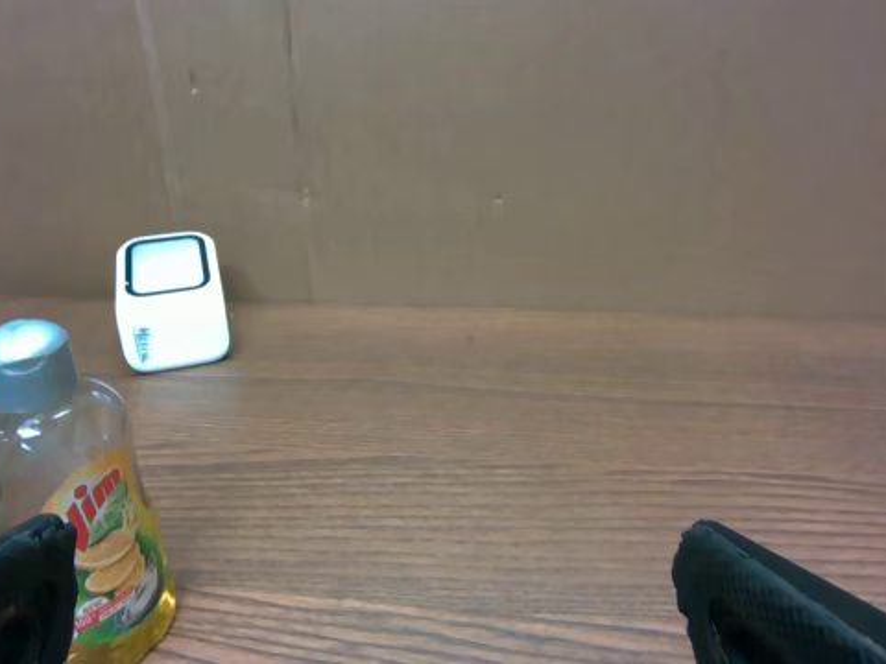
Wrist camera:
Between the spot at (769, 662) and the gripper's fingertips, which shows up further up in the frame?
The gripper's fingertips are further up in the frame.
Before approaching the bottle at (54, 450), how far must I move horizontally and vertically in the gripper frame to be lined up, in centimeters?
You'd move 12.9 centimeters left and 6.5 centimeters down.
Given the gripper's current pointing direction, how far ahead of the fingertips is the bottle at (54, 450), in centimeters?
Around 11.4 centimeters to go.
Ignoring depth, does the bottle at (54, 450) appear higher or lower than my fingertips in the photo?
The bottle at (54, 450) is higher in the photo.
